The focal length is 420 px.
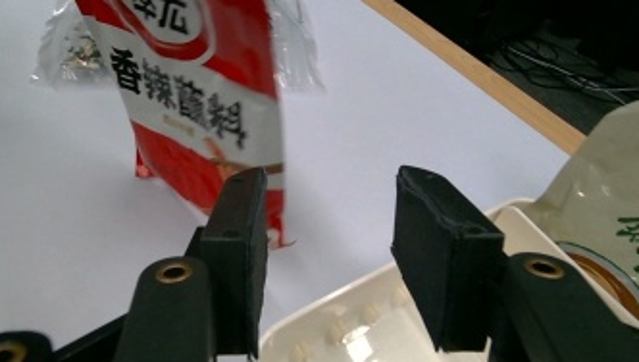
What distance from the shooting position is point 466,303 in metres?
0.08

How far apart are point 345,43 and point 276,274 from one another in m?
0.30

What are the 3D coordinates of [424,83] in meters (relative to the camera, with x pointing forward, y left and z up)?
(0.452, -0.112, 0.104)

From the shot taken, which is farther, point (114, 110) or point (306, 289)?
point (114, 110)

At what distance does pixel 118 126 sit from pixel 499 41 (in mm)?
1778

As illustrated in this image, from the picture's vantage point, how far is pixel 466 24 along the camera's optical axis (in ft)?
5.14

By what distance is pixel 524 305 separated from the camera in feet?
0.21

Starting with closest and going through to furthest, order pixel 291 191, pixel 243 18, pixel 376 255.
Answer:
pixel 243 18 → pixel 376 255 → pixel 291 191

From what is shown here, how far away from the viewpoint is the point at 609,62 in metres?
1.85

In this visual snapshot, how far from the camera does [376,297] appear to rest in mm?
254

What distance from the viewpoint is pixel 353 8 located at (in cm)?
54.2

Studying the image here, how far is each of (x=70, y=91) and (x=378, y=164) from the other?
0.29m

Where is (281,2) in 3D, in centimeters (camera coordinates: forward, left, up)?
(50.3, 4.6, 21.7)

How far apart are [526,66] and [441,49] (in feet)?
4.89

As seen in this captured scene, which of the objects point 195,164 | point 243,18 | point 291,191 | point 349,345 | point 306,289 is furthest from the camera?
point 291,191

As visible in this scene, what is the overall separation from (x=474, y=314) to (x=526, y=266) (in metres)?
0.01

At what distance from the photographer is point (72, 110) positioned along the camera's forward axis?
35.3cm

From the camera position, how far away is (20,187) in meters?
0.29

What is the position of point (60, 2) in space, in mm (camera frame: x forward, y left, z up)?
(434, 283, 195)

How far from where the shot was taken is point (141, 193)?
1.011ft

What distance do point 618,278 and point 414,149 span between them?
0.594 feet

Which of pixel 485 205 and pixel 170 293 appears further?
pixel 485 205

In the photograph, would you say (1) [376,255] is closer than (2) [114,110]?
Yes
